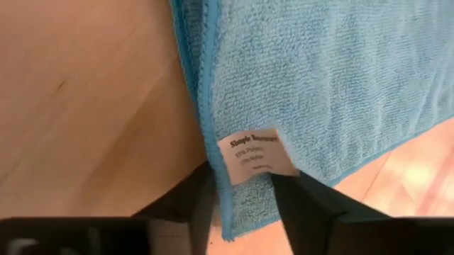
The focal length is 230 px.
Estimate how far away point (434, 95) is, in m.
0.188
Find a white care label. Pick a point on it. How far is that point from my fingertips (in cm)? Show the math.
Where the fingertips would meet: pixel (248, 168), depth: about 10.9 cm
White care label: pixel (257, 156), depth: about 9.1 cm
Forward = object depth - fingertip depth = 9.1 - 10.9 = -1.8 cm
Right of the fingertips: about 0.2 cm
Down from the fingertips: about -0.8 cm
Distance = sqrt(forward^2 + right^2 + down^2) = sqrt((-1.8)^2 + 0.2^2 + (-0.8)^2) = 2.0 cm
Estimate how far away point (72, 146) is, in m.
0.076
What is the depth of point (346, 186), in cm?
16.6
